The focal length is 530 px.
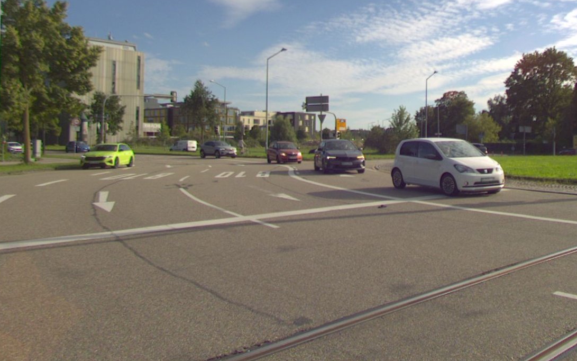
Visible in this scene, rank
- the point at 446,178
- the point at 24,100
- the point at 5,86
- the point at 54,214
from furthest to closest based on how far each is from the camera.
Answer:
the point at 24,100 > the point at 5,86 > the point at 446,178 > the point at 54,214

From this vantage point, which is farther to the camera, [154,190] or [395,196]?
[154,190]

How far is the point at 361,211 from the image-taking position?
10.6 metres

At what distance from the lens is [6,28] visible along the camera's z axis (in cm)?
3165

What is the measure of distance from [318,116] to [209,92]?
4332cm

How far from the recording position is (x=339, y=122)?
66.1m

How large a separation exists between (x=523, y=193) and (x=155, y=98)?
39.9m

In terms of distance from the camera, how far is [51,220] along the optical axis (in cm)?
1056

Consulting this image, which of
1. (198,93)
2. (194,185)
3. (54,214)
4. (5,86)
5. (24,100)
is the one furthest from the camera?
(198,93)

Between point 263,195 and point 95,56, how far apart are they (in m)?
23.5

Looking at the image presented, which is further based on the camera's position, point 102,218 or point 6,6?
point 6,6

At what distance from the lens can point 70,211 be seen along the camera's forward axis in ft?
39.3

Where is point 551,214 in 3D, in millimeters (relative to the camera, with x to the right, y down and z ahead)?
(5001, 656, 9560)

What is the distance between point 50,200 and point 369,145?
60102 mm

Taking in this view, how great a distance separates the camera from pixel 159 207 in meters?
12.2

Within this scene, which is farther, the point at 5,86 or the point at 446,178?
the point at 5,86

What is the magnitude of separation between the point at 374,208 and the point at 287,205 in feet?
6.60

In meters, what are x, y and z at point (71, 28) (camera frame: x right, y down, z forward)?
(-12.24, -8.49, 31.52)

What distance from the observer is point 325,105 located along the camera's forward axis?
40.9 m

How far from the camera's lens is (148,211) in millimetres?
11556

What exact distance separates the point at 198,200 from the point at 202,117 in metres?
67.4

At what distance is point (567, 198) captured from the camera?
1212 cm

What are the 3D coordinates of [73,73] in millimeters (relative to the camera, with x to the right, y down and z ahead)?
(-12774, -6369, 33550)
